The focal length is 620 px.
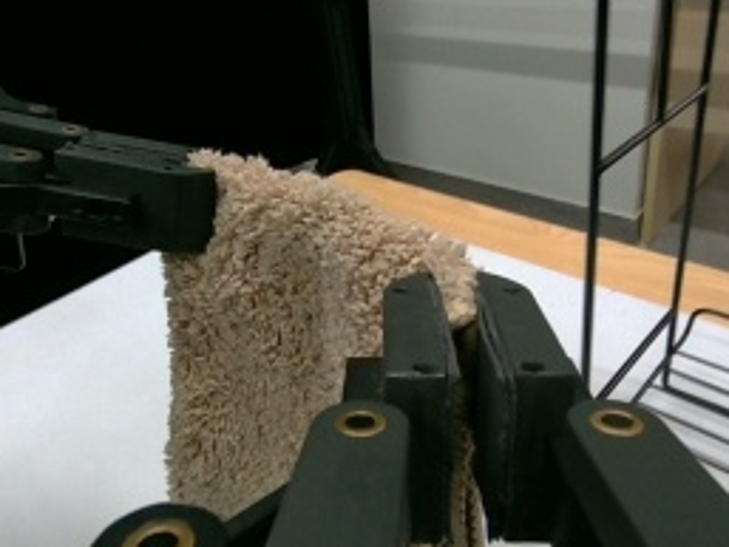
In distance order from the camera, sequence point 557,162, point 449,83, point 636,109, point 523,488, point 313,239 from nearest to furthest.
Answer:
point 523,488
point 313,239
point 636,109
point 557,162
point 449,83

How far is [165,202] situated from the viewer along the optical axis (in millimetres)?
165

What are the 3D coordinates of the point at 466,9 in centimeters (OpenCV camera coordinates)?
(27.0, -69.3, 161.1)

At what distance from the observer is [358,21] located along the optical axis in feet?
5.381

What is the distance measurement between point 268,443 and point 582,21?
4.881ft

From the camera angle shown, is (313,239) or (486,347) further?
(313,239)

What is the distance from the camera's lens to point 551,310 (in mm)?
457

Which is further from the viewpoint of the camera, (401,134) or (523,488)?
(401,134)

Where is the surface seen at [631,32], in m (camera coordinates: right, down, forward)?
(0.594, -0.537, 1.341)

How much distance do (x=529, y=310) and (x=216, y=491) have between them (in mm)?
129

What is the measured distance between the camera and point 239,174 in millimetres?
170

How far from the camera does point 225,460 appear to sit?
0.600 ft

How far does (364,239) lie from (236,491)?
96mm

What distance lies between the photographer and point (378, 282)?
0.125 meters

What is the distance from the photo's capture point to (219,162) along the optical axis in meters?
0.171

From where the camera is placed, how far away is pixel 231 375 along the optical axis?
0.178m

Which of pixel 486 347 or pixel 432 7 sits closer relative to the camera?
pixel 486 347

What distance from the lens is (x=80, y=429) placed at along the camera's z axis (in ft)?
1.409

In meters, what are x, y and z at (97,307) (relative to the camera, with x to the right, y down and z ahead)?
(-0.235, 0.030, 0.559)

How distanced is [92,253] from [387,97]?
996 millimetres

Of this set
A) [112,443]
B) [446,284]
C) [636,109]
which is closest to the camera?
[446,284]

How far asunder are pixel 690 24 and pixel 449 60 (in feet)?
2.112

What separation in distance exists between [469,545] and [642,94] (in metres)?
1.515
